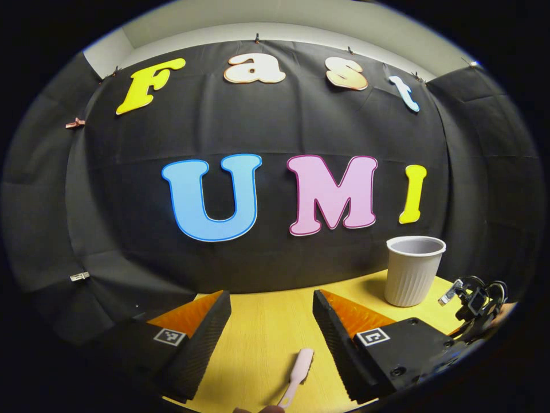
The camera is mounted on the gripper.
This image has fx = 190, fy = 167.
The picture puts the surface at (243, 156) at a depth of 0.38 m.
Compared with the surface at (205, 182), the surface at (356, 213) is farther from the lens by 0.07 m.
Measured from the camera, the surface at (177, 106) is 0.34 m away.
Along the camera's viewing axis, the surface at (164, 133) is 0.35 m out.
The 3D distance between the surface at (243, 156) and the surface at (164, 133) comes to 0.21 m.
The direct distance between the surface at (205, 182) and the surface at (364, 124) works out to 0.45 m.
From the viewpoint of this photo, the surface at (364, 124) is 0.42 m away.
